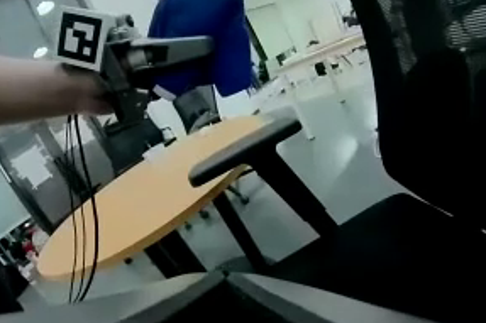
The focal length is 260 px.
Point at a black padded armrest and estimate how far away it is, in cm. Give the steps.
Pixel: (259, 144)
Edge pixels: (191, 184), (298, 121)
Size in pixels = √((298 − 191)² + (184 − 121)²) = 124 px
Physical size ≈ 22.7 cm
Distance = focal length × physical size / size in pixels = 260 × 22.7 / 124 = 47.6 cm
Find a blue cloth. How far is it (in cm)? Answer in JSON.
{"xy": [197, 9], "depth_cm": 27.9}
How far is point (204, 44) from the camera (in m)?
0.29
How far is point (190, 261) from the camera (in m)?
0.80
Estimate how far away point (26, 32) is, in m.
3.37
